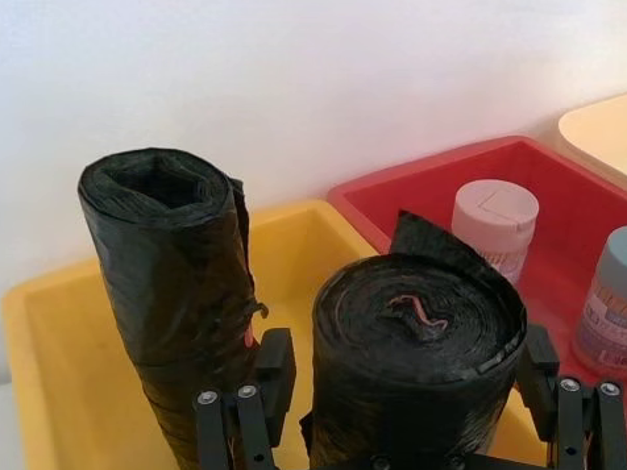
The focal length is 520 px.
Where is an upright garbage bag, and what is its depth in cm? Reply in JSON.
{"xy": [414, 327], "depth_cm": 12.4}
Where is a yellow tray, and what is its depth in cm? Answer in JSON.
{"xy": [50, 377], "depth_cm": 24.9}
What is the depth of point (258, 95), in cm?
28.8
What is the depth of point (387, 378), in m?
0.11
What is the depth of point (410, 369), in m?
0.11
